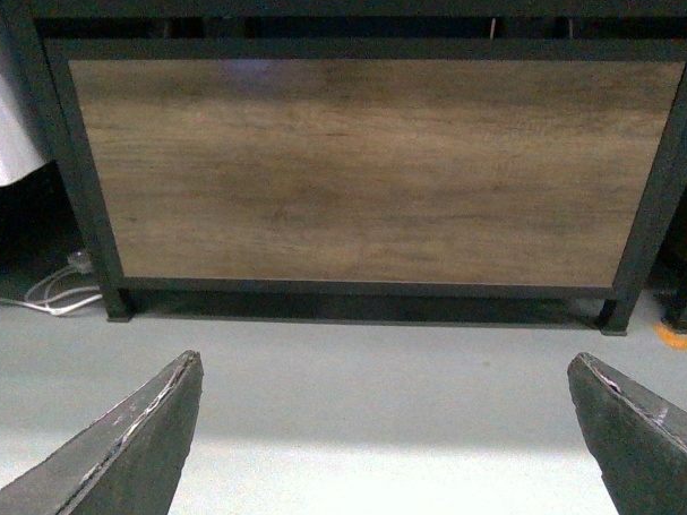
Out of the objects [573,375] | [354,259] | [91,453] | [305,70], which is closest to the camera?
[91,453]

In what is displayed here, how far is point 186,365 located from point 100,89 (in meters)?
0.792

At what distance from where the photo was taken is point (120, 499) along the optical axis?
70 mm

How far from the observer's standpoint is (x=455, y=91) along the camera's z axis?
2.310 feet

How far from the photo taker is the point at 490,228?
2.671ft

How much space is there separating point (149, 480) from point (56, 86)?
2.719 feet

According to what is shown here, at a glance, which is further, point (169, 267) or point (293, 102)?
point (169, 267)

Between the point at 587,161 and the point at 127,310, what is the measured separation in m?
0.932

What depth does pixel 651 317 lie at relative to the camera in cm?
93.9

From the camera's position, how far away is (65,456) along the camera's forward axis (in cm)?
6.7

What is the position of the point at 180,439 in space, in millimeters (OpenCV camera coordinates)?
(-32, 36, 88)

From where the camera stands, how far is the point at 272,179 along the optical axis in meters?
0.788

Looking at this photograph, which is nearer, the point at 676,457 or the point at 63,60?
the point at 676,457

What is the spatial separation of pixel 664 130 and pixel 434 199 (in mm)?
378

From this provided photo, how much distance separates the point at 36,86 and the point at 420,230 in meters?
0.678

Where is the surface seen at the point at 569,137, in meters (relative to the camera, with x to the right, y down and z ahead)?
(0.369, -0.195, 0.732)

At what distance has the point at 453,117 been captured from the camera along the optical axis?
72.3 cm

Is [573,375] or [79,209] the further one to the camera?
[79,209]

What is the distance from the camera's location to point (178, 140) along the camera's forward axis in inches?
30.04

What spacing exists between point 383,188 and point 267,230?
0.742 ft

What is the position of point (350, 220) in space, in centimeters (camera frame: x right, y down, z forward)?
(1.2, -6.7, 81.9)

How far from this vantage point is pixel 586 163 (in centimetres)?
75.1

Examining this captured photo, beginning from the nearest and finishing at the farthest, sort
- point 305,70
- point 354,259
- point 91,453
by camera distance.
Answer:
point 91,453
point 305,70
point 354,259
